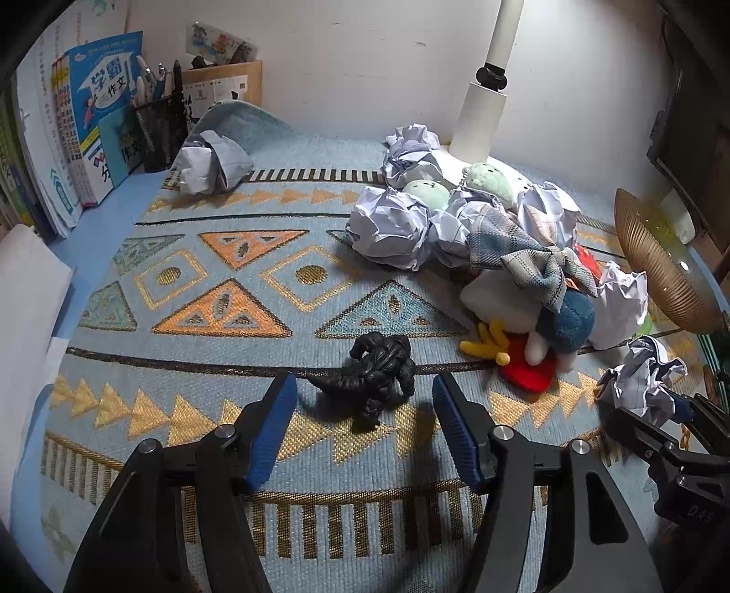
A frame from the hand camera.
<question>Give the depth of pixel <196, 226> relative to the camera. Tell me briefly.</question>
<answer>The distance from the camera to pixel <196, 226> is 19.2 cm.</answer>
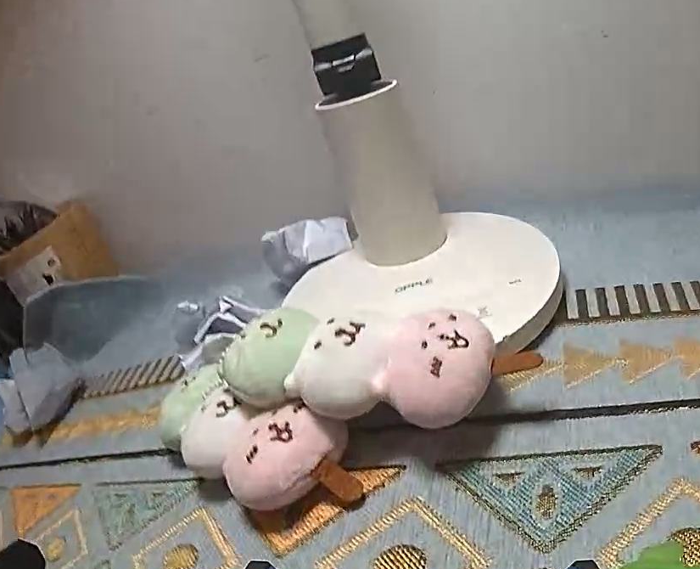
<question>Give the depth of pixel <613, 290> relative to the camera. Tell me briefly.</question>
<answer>The distance from the camera to pixel <613, 290> is 25.0 cm.</answer>
